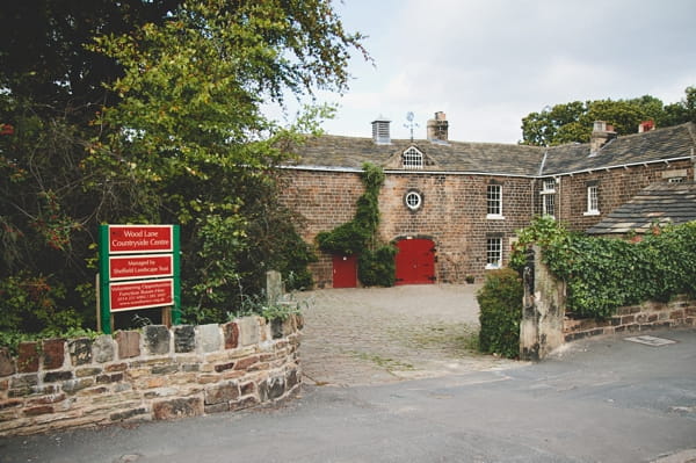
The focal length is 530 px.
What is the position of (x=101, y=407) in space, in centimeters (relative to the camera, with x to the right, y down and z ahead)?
(-262, 187, 563)

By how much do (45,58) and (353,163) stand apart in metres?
16.7

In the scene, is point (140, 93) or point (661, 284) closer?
point (140, 93)

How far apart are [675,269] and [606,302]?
2438 mm

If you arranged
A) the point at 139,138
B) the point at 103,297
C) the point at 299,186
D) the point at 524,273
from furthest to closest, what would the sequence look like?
the point at 299,186, the point at 524,273, the point at 139,138, the point at 103,297

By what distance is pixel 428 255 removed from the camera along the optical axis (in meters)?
26.9

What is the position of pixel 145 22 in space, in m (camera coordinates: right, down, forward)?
(-3.88, -4.00, 10.16)

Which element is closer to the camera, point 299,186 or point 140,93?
point 140,93

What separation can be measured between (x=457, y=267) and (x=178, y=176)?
2127cm

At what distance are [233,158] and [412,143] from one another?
20587 millimetres

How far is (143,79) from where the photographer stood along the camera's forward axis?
7.55m

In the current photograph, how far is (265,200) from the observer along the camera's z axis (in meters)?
8.53

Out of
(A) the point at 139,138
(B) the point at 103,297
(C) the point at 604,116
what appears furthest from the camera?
(C) the point at 604,116

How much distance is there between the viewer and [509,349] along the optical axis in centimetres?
1029

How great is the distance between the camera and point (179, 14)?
35.2ft

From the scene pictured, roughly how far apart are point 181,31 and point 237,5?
1.50m

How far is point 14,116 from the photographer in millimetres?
6594

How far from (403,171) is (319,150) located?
4227 millimetres

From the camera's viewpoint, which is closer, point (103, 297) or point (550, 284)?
point (103, 297)

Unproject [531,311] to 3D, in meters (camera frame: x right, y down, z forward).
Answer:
(3.41, 1.49, 9.84)

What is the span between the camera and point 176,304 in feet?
21.9

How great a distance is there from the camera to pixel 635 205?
18.1 metres

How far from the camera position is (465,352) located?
36.3 feet
